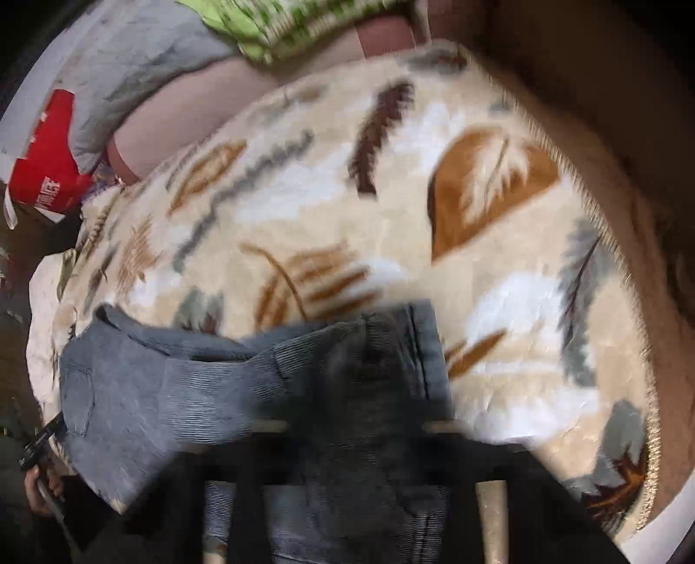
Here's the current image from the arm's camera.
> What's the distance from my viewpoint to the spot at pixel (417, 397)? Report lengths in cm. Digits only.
13.7
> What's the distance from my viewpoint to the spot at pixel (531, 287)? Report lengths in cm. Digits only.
16.0
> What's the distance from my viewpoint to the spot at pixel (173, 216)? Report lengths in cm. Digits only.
32.1
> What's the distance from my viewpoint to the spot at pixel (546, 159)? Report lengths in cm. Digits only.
18.3
